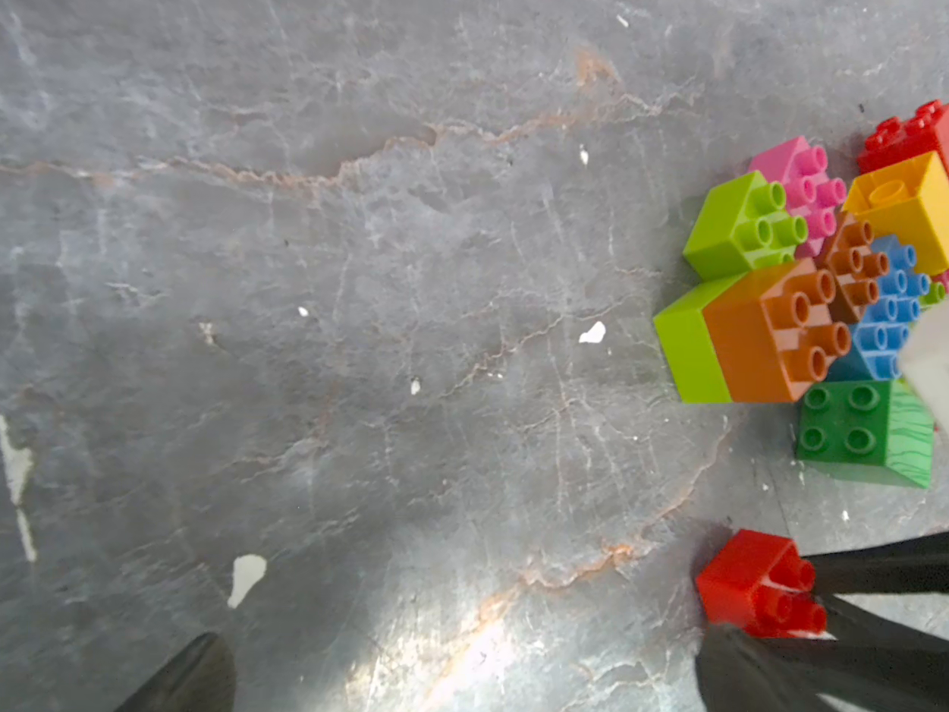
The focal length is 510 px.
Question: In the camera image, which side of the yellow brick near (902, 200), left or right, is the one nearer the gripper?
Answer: Left

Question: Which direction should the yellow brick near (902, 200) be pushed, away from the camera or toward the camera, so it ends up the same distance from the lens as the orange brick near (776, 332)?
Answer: Toward the camera

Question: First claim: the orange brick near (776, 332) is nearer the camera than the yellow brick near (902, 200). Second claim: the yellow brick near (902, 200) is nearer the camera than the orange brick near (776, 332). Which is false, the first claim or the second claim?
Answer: The second claim

